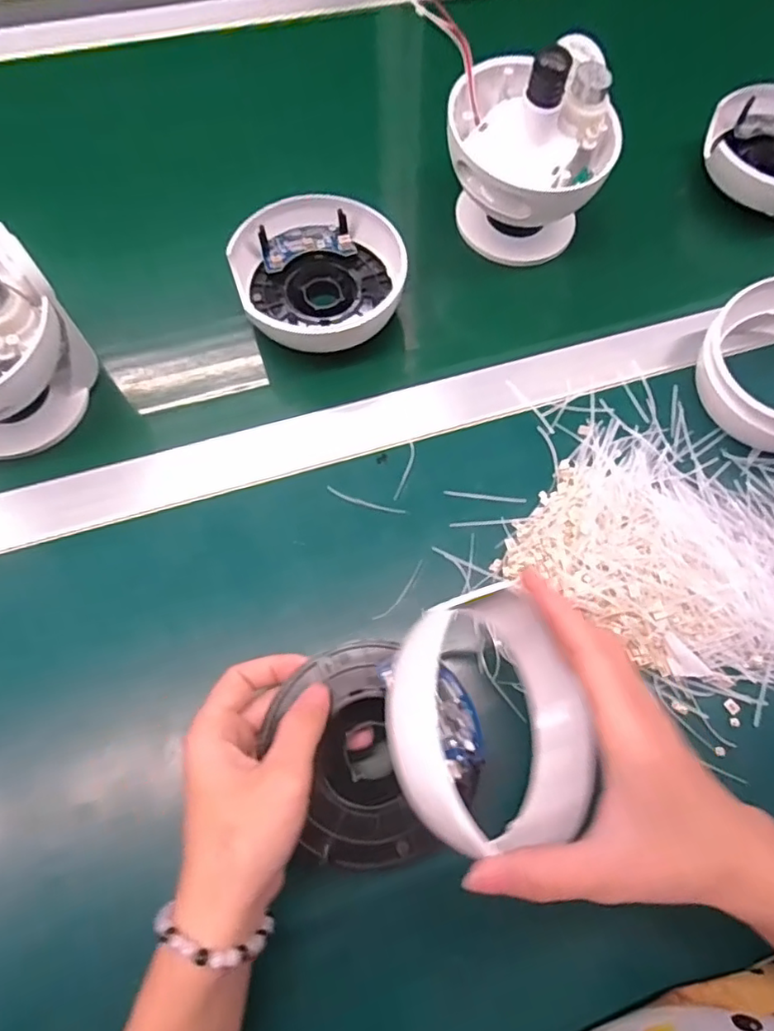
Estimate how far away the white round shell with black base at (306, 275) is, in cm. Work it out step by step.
Edges: (228, 264), (408, 264)
Physical size ≈ 12.5 cm
Size in pixels = 408 - 228 = 180 px
Focal length ≈ 570 px
Distance = focal length * physical size / size in pixels = 570 * 12.5 / 180 = 39.6 cm
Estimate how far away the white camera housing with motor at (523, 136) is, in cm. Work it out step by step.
Edges: (544, 48), (542, 264)
Physical size ≈ 15.2 cm
Size in pixels = sqrt((544 - 542)^2 + (264 - 48)^2) = 216 px
Distance = focal length * physical size / size in pixels = 570 * 15.2 / 216 = 40.1 cm
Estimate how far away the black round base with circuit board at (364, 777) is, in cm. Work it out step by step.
Edges: (367, 641), (367, 871)
Physical size ≈ 10.9 cm
Size in pixels = 871 - 641 = 230 px
Distance = focal length * physical size / size in pixels = 570 * 10.9 / 230 = 27.0 cm
